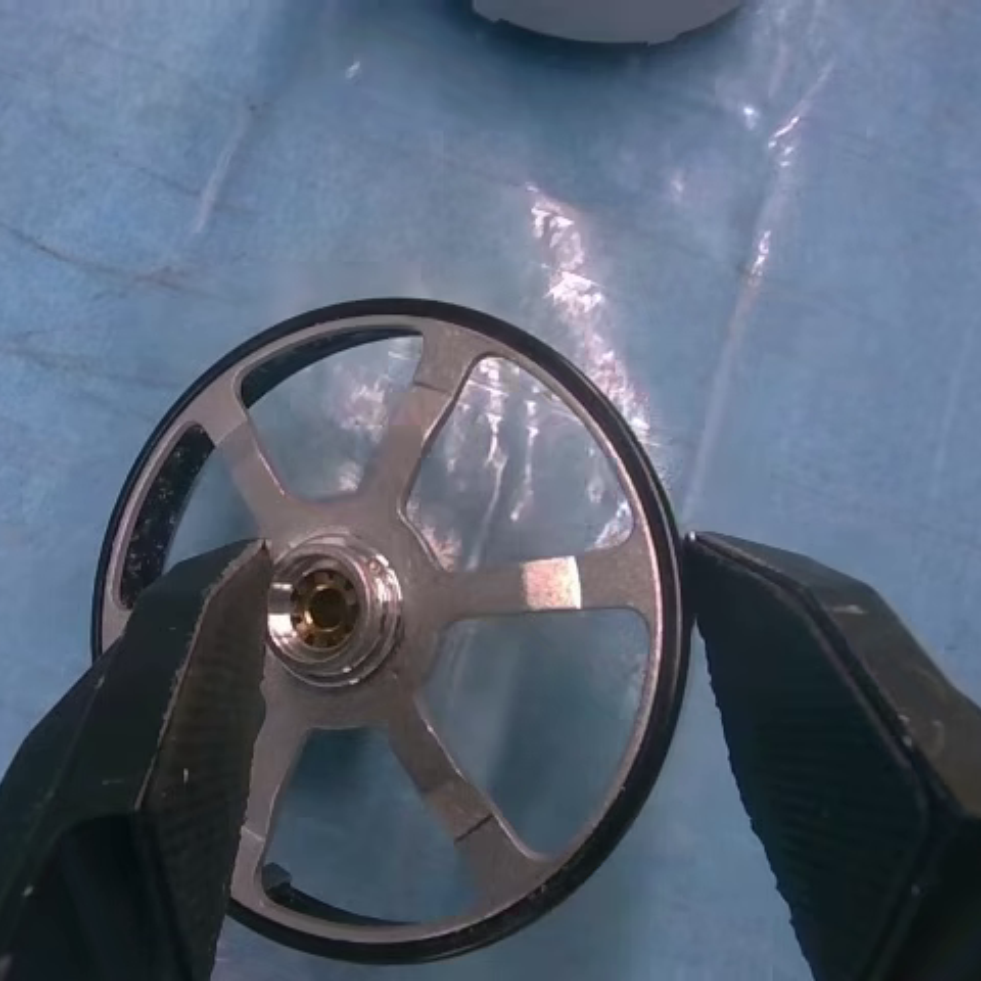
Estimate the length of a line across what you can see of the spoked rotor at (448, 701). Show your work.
True size ≈ 8.6 cm
Edge pixels: (254, 338), (556, 902)
Size in the image = √((556 - 254)² + (902 - 338)²) = 640 px
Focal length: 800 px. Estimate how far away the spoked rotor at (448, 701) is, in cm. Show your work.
Distance from the camera = focal length × true size / size in the image = 800 × 8.6 / 640 = 10.8 cm
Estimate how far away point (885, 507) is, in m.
0.148
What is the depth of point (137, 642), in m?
0.074
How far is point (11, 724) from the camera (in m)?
0.131
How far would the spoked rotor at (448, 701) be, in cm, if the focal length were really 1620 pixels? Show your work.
Distance from the camera = focal length × true size / size in the image = 1620 × 8.6 / 640 = 21.8 cm
